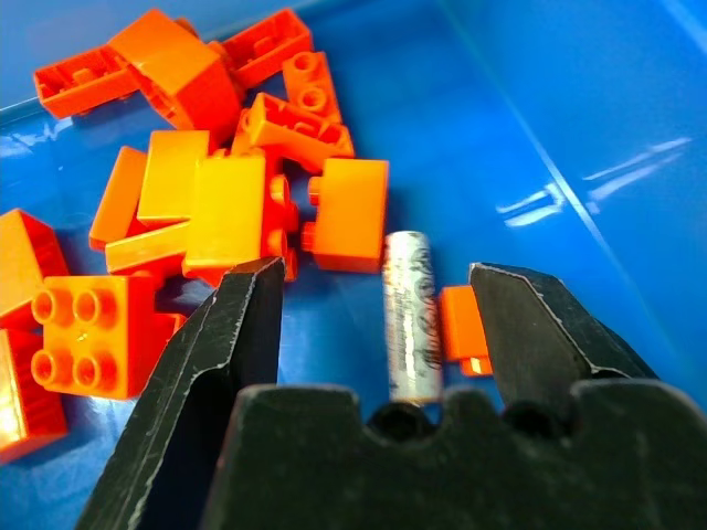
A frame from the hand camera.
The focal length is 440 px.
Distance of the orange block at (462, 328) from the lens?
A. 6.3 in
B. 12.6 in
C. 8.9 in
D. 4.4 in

D

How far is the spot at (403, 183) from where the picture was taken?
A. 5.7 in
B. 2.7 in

A

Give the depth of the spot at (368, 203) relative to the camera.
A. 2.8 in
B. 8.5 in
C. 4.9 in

C

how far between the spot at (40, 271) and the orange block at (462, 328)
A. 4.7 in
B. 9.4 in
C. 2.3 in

A

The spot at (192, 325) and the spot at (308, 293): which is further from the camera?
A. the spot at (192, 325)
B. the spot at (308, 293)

B

